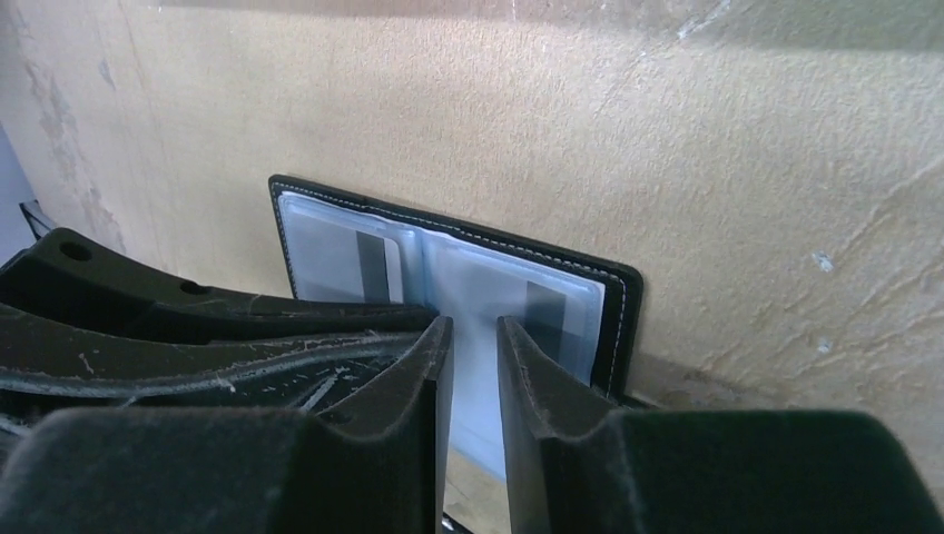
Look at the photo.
The left/right gap between the gripper fingers and the grey strip at (372, 253) measures 3.9 centimetres left.
The fingertips would draw level with the grey strip at (372, 253) after a forward move of 3.7 centimetres.
